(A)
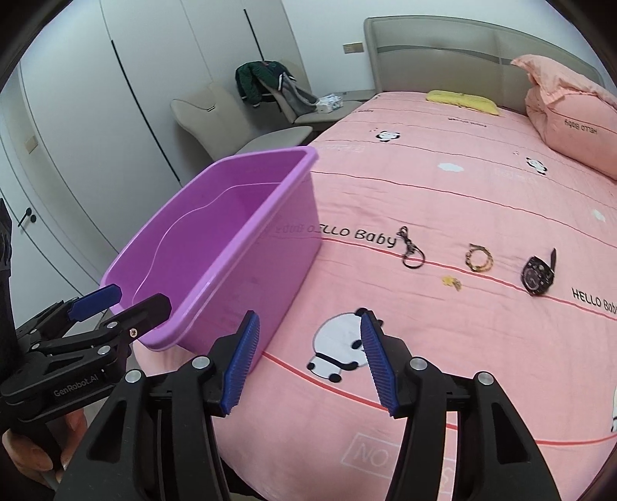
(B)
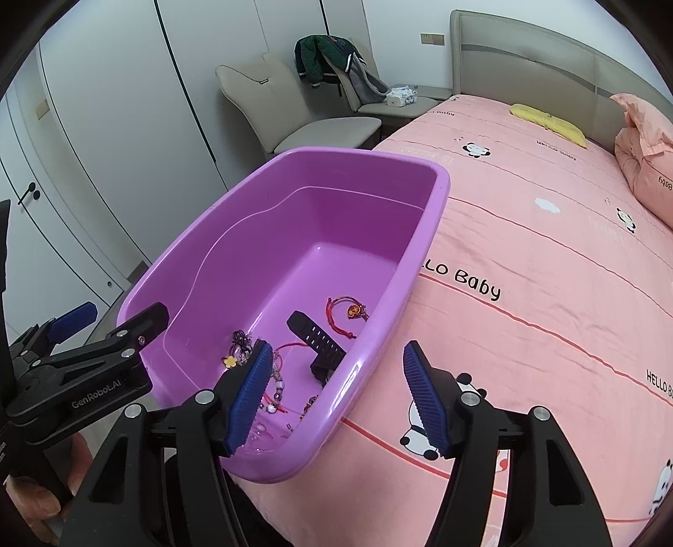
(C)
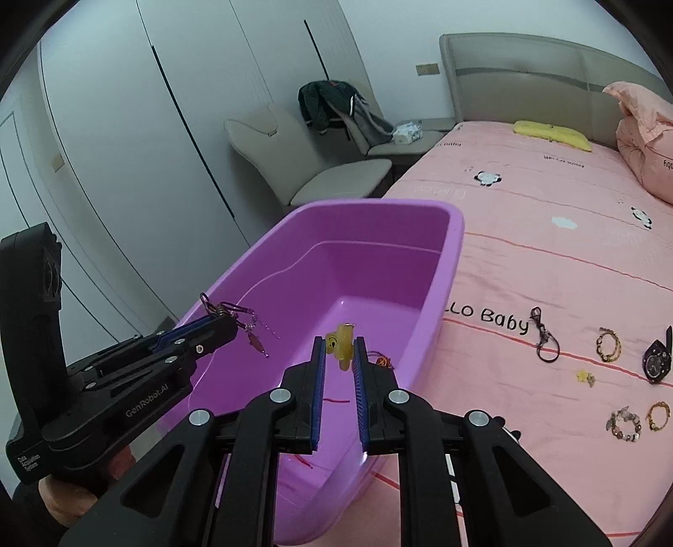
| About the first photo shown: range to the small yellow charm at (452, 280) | 0.33 meters. |
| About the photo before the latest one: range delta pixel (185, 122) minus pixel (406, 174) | 0.48 meters. |
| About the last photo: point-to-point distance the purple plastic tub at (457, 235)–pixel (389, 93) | 2.01 meters. |
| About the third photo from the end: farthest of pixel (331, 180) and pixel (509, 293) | Pixel (331, 180). |
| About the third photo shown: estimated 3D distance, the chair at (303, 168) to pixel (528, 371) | 1.17 meters. |
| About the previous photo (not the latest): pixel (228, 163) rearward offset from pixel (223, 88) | 0.35 meters. |
